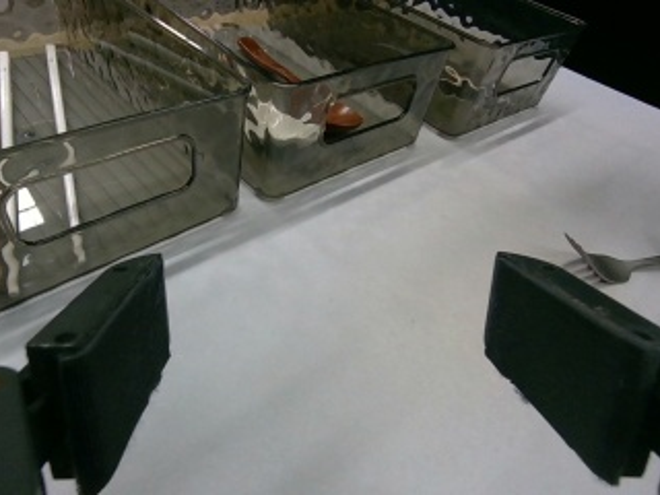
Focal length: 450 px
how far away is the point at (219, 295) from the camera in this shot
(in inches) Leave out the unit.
8.5
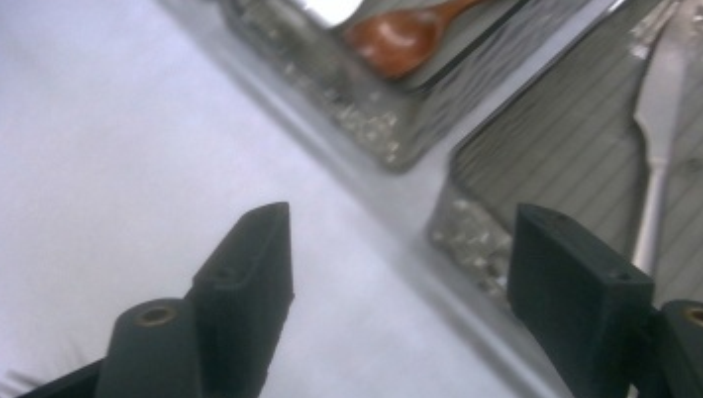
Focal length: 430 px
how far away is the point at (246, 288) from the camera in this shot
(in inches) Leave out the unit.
2.7
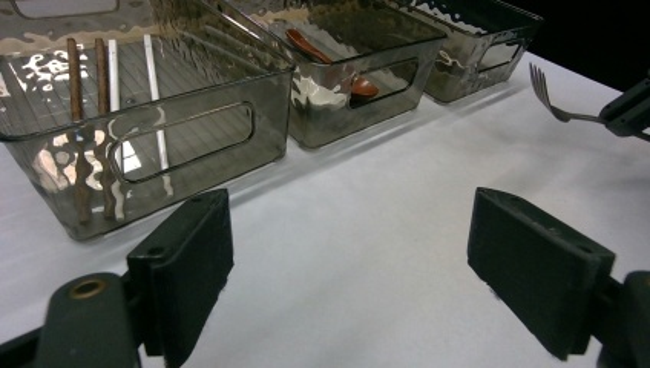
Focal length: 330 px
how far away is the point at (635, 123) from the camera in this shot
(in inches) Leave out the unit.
10.3
